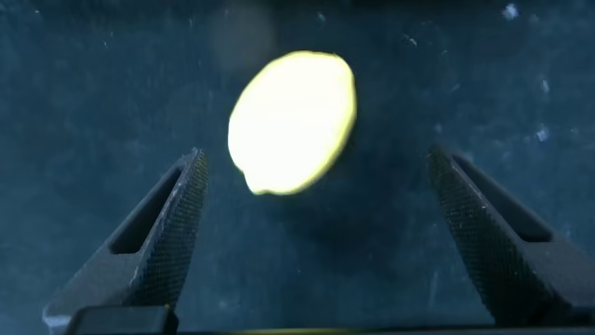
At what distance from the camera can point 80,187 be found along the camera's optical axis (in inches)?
8.70

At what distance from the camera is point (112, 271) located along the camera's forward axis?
69mm

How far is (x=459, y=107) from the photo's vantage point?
0.679 feet

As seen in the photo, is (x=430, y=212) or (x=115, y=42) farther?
(x=430, y=212)

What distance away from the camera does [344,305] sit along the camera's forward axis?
26.9cm

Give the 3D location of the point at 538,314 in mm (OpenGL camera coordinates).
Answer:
(56, -33, -67)

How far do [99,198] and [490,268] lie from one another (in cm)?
24.5

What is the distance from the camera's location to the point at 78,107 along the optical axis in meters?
0.200

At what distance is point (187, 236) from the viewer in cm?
9.8

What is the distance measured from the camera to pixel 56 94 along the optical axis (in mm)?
197

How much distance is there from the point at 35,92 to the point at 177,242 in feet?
0.611

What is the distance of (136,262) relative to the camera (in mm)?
71

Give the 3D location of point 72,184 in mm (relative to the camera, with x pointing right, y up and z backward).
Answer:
(-163, -14, -220)

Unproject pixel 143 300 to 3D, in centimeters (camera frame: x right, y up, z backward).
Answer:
(-3.5, -3.1, -7.0)

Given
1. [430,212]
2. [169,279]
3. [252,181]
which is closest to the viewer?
[169,279]

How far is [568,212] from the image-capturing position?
9.42 inches

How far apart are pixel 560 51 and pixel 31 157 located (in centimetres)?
36.9

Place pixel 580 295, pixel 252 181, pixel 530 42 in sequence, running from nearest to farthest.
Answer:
1. pixel 580 295
2. pixel 252 181
3. pixel 530 42

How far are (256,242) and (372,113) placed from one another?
13.3 cm

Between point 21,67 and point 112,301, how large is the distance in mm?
207

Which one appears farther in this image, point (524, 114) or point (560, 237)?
point (524, 114)

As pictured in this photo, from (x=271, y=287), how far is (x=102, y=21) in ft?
0.752

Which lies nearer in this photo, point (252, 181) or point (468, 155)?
point (252, 181)
